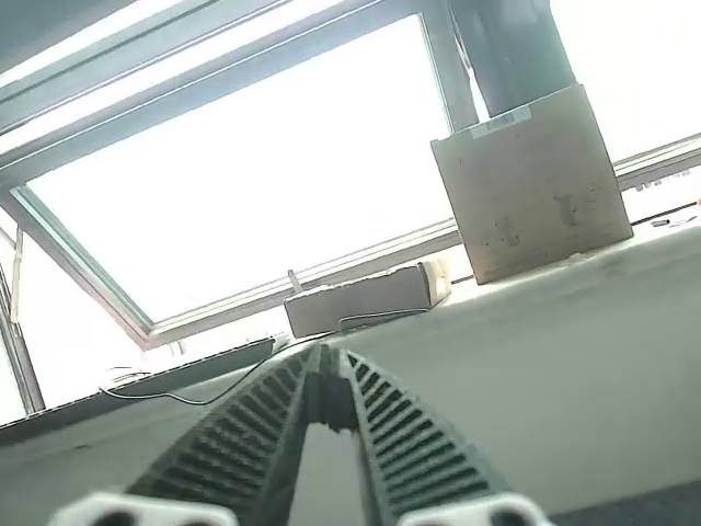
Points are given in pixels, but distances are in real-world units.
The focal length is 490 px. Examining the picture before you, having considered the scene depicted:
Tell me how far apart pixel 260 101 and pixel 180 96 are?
119 mm

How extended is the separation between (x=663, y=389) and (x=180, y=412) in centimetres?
50.8

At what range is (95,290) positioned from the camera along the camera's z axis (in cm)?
75.0

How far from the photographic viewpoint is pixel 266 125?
67.6 cm

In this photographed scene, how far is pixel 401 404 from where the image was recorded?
0.102 metres

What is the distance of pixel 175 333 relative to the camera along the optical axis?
809 millimetres

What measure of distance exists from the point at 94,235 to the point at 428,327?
21.42 inches

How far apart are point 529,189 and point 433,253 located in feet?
0.867

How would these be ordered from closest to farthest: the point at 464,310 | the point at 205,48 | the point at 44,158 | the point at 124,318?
the point at 464,310, the point at 205,48, the point at 44,158, the point at 124,318

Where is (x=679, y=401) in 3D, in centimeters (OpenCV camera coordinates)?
(32.8, 14.3, 51.2)

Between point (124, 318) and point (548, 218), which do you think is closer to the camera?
point (548, 218)

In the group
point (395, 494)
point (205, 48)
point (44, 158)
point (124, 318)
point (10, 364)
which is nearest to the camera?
point (395, 494)

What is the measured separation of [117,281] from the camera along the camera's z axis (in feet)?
2.609

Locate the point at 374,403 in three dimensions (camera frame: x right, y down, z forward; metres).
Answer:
(0.002, 0.029, 0.104)

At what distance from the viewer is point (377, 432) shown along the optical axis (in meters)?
0.095

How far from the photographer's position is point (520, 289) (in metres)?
0.474

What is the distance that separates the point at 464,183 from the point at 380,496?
45.4 cm

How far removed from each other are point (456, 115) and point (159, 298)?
0.546 meters

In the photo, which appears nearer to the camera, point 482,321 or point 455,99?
point 482,321

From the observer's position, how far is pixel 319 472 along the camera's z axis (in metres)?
0.583

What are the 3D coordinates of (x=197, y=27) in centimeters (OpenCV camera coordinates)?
(-16.5, -23.5, 49.5)

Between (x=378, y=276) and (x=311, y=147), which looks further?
(x=311, y=147)

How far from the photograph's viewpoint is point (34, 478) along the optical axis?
0.581m
